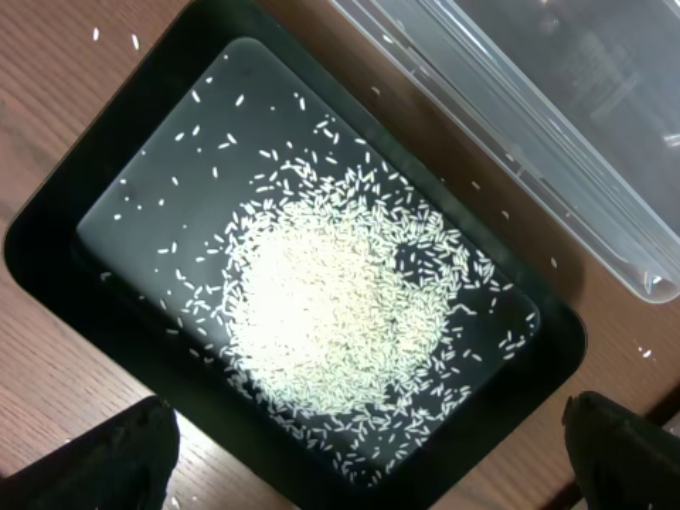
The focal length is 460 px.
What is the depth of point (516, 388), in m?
0.28
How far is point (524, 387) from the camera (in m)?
0.28
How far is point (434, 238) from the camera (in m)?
0.27
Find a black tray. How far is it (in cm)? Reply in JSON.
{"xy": [60, 259], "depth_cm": 26.4}
